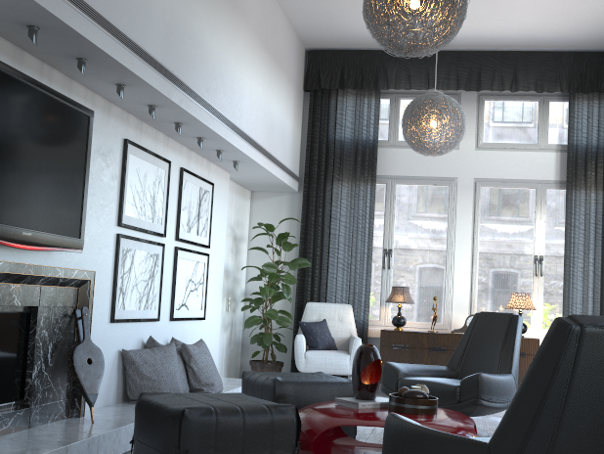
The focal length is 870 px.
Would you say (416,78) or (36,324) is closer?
(36,324)

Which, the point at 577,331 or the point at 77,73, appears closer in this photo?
the point at 577,331

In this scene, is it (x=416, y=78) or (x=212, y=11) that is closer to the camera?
(x=212, y=11)

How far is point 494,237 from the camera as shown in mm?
8181

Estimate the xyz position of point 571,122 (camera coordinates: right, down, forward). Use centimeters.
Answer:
(250, -97, 799)

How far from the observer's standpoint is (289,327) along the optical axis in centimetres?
843

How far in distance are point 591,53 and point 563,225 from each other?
5.31ft

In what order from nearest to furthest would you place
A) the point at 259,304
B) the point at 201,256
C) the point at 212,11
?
the point at 212,11
the point at 201,256
the point at 259,304

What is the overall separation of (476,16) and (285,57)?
5.55 feet

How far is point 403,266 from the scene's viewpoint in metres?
8.31

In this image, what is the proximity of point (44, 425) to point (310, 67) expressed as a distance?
5142 millimetres

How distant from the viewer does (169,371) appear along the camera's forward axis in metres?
5.40

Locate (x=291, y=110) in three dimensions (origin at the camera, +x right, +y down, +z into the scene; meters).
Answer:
(-0.09, -1.08, 8.04)

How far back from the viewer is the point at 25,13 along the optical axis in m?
3.45

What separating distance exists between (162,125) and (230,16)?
94 centimetres

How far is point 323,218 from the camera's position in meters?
8.38

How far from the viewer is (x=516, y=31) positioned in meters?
7.65

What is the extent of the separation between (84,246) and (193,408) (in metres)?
1.57

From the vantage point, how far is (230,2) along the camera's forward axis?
5.89 metres

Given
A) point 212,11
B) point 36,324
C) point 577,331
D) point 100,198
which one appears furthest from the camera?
point 212,11

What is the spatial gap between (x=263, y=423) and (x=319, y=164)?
506cm

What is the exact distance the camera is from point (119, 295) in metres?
5.17

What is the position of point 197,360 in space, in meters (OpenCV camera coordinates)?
(-0.70, 0.90, 5.86)
